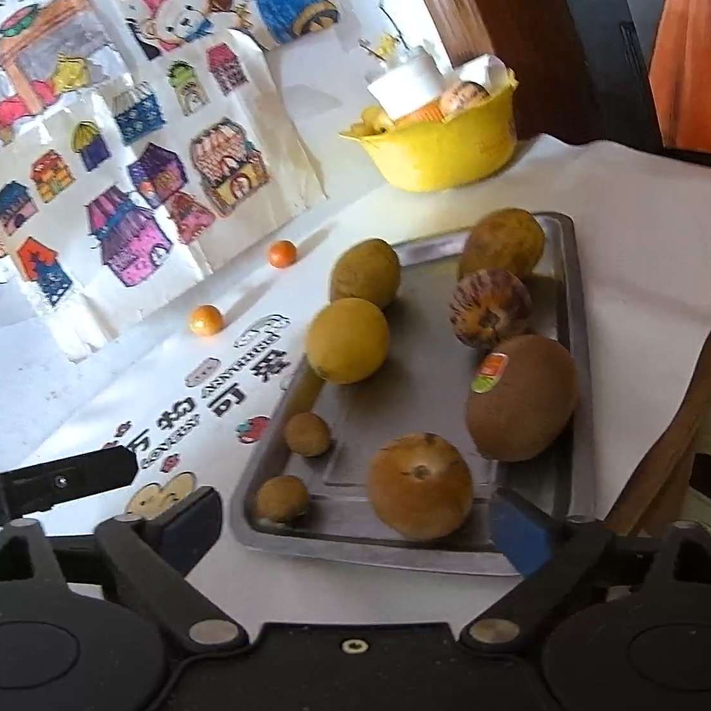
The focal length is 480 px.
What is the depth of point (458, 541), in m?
0.213
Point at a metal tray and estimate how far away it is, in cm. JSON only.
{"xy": [419, 392], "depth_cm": 30.9}
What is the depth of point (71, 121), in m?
0.387
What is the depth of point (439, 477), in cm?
20.6
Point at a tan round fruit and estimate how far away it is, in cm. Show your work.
Location: (419, 479)
Edges: (398, 439), (443, 536)
Apparent size = sqrt((443 - 398)^2 + (536 - 439)^2) = 107 px
Physical size ≈ 5.0 cm
Distance = focal length * physical size / apparent size = 480 * 5.0 / 107 = 22.4 cm
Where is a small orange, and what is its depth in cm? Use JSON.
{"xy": [206, 318], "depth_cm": 48.2}
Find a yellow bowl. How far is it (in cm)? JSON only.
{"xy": [429, 156], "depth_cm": 46.1}
